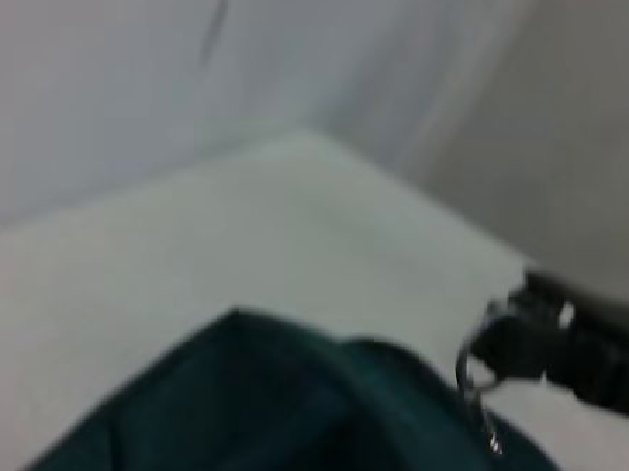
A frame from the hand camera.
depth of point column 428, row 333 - 25.4 inches
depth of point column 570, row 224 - 66.1 inches
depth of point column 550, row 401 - 25.3 inches
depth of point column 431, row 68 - 47.5 inches
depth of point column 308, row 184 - 30.3 inches
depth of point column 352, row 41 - 33.7 inches
